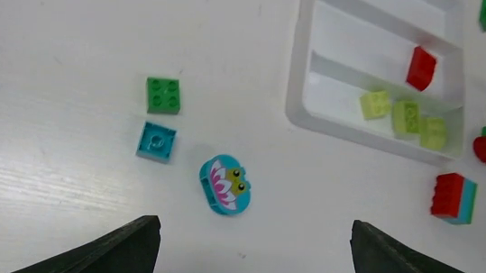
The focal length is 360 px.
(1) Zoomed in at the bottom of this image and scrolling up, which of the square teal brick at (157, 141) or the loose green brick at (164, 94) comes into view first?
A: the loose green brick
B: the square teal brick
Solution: B
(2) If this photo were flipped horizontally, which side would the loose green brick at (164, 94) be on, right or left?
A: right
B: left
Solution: A
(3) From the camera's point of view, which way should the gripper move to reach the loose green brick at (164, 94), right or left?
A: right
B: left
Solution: B
